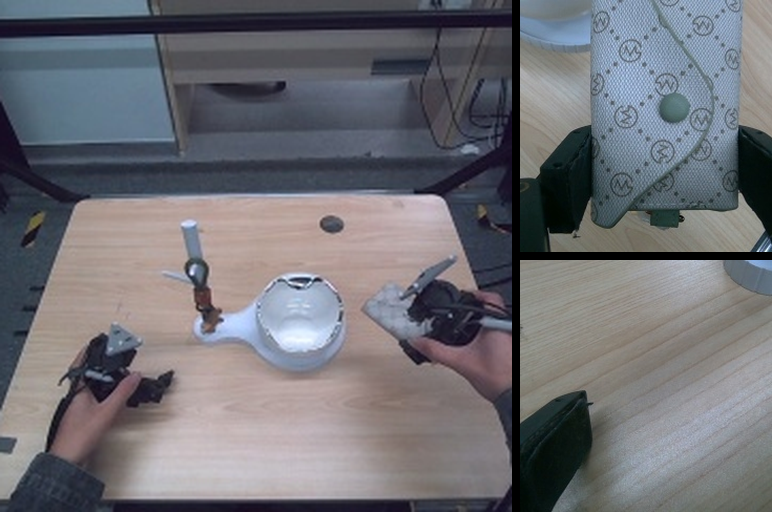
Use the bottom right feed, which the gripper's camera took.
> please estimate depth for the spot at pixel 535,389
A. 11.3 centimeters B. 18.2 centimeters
A
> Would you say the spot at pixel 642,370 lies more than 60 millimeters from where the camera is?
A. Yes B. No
A
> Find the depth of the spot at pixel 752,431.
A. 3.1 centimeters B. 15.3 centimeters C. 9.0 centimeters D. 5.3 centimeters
C
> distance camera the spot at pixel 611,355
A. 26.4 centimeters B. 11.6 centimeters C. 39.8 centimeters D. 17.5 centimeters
B
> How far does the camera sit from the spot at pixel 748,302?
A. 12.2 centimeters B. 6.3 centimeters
A
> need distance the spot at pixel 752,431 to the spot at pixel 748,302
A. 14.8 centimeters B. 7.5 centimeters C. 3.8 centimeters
B
